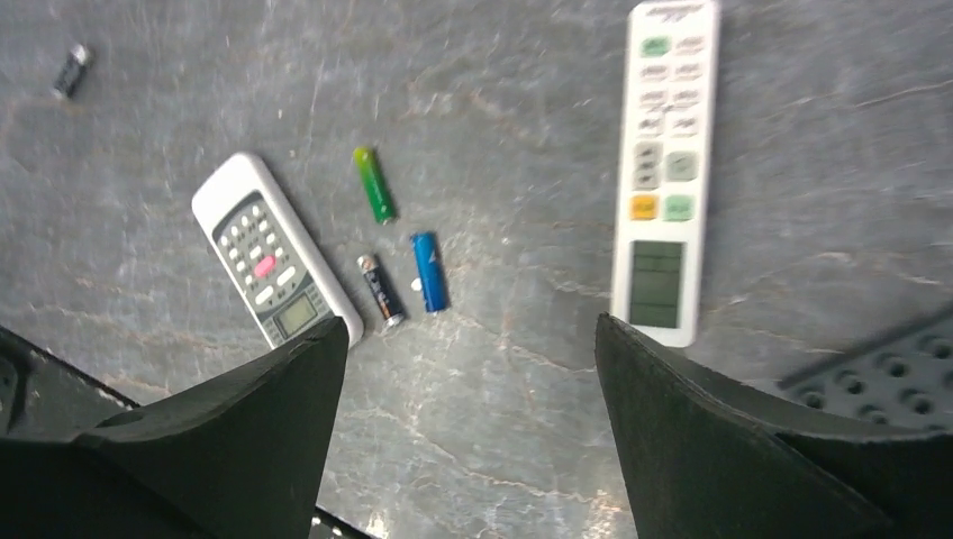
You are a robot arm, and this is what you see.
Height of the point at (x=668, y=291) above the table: 1.9 centimeters.
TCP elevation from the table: 10.3 centimeters.
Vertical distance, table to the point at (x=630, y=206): 2.0 centimeters.
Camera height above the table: 24.4 centimeters.
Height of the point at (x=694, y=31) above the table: 2.0 centimeters.
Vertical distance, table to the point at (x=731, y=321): 0.0 centimeters.
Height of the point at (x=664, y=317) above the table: 1.8 centimeters.
